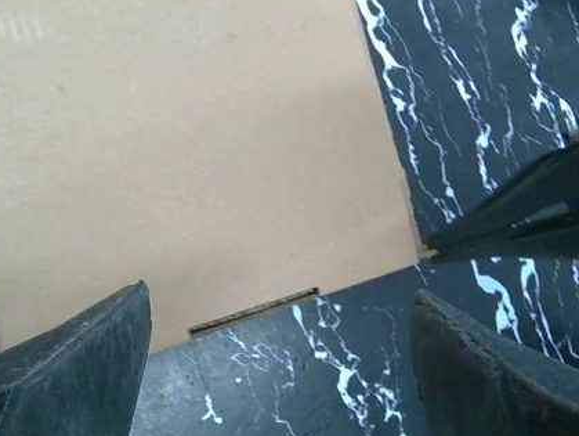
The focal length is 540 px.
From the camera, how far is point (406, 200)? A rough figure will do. The distance from the camera to point (406, 200) is 10 in.
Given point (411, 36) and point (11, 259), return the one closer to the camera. Of point (411, 36) and point (11, 259), the camera is closer to point (11, 259).
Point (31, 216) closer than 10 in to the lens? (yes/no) Yes.
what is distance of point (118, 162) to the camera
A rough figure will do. From the viewpoint of this photo, point (118, 162) is 8 in away.
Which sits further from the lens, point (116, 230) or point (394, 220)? Of point (394, 220) and point (116, 230), the more remote from the camera is point (394, 220).
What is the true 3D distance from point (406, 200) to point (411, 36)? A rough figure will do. Point (406, 200) and point (411, 36) sit about 6 in from each other.
